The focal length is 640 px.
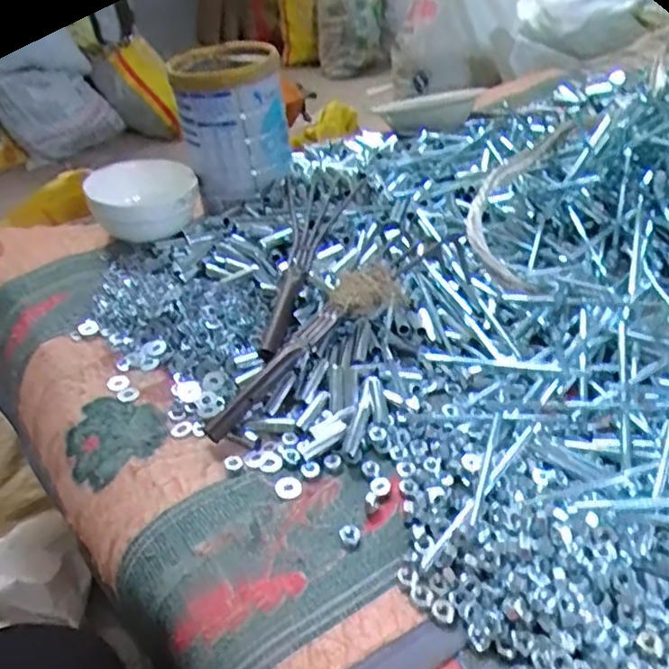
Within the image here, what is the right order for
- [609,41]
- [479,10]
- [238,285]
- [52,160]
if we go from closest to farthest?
[238,285], [609,41], [479,10], [52,160]

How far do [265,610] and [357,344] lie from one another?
247mm

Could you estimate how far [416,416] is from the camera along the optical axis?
0.511m

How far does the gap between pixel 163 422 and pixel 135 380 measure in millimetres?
67

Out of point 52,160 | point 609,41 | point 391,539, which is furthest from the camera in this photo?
point 52,160

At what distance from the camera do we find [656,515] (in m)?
0.409

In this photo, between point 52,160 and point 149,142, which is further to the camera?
point 149,142

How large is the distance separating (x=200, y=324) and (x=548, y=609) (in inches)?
14.81

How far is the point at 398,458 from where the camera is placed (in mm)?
485

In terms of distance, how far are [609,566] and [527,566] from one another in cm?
5.1

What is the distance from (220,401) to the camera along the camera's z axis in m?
0.539

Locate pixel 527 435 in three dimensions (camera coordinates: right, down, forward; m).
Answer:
(0.141, 0.074, 0.462)

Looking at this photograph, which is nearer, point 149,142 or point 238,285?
point 238,285

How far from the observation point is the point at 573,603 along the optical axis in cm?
37.8

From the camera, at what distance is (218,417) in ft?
1.663

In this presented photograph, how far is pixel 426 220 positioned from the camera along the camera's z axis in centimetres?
71.7

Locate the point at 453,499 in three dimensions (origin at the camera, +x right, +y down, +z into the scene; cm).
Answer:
(8.4, 11.6, 45.0)

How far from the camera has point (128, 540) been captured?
445mm

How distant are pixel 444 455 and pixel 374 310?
17.0 cm

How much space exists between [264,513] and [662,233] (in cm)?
48.4

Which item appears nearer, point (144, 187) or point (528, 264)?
point (528, 264)

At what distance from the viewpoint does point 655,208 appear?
644 millimetres

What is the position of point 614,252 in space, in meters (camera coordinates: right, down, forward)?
(0.287, -0.085, 0.653)
